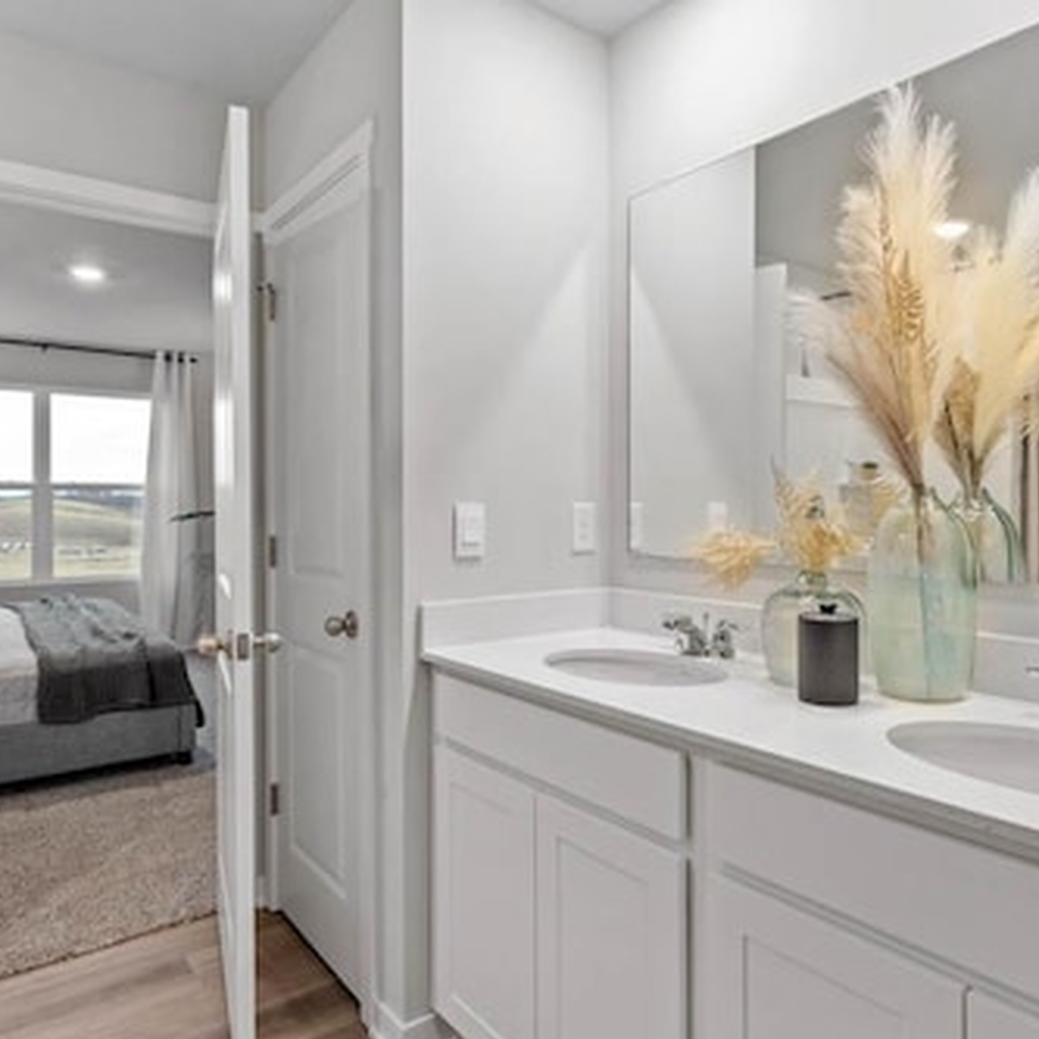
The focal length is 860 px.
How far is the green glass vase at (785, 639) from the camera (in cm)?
154.9
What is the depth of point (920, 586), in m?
1.409
